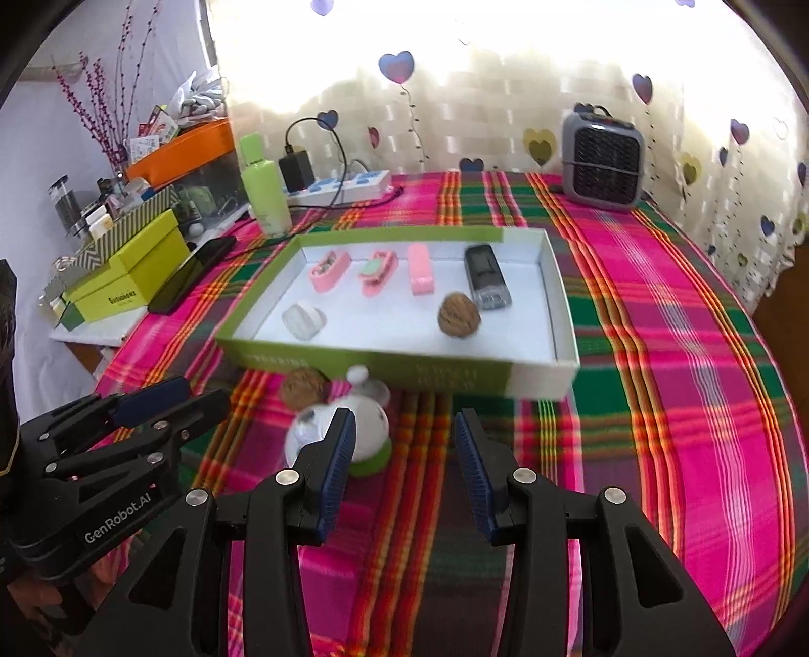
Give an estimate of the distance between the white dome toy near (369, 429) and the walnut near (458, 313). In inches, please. 3.7
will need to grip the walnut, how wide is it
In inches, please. 1.1
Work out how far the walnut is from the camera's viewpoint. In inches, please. 7.7
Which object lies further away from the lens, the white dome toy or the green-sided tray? green-sided tray
